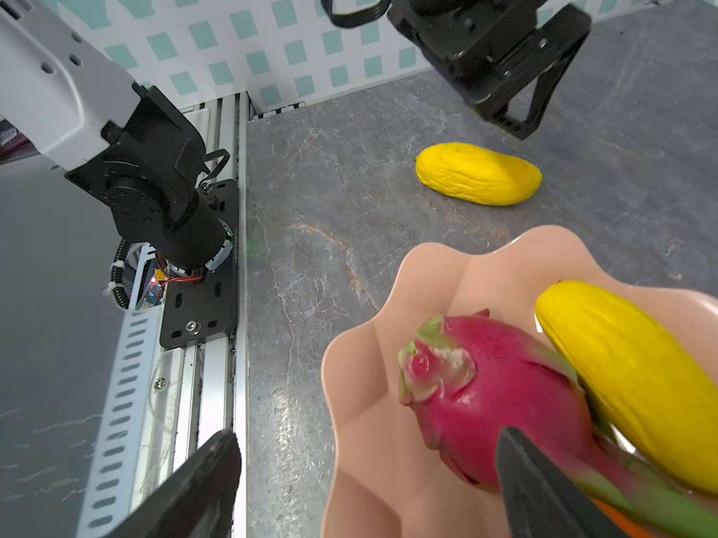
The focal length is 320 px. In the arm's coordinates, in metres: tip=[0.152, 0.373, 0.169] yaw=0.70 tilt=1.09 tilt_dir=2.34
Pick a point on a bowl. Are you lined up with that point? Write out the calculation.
Bowl: at (406, 515)
Where the gripper would land if lowered vertically: (392, 483)
Gap right in the image ≈ 0.008 m
Gap up in the image ≈ -0.014 m
Image right, in the arm's axes = (cos(yaw), sin(yaw)) = (cos(0.70), sin(0.70)) = (0.765, 0.644)
Image up, in the arm's axes = (-sin(yaw), cos(yaw)) = (-0.644, 0.765)
Move = gap right · image right + gap up · image up = 0.008 · (0.765, 0.644) + (-0.014) · (-0.644, 0.765) = (0.015, -0.006) m
Goal = tip + move = (0.152, 0.373) + (0.015, -0.006) = (0.167, 0.367) m
Distance to move = √(0.015² + (-0.006)²) = 0.016 m
Lined up (within 0.02 m)? 0.016 < 0.02, so yes
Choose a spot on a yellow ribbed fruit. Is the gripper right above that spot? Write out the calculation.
Yellow ribbed fruit: at (480, 175)
Where the gripper would land if lowered vertically: (392, 483)
Gap right in the image ≈ 0.098 m
Gap up in the image ≈ 0.233 m
Image right, in the arm's axes = (cos(yaw), sin(yaw)) = (cos(0.70), sin(0.70)) = (0.765, 0.644)
Image up, in the arm's axes = (-sin(yaw), cos(yaw)) = (-0.644, 0.765)
Move = gap right · image right + gap up · image up = 0.098 · (0.765, 0.644) + 0.233 · (-0.644, 0.765) = (-0.075, 0.241) m
Goal = tip + move = (0.152, 0.373) + (-0.075, 0.241) = (0.077, 0.614) m
Distance to move = √((-0.075)² + 0.241²) = 0.252 m
Lined up (within 0.02 m)? 0.252 ≥ 0.02, so no
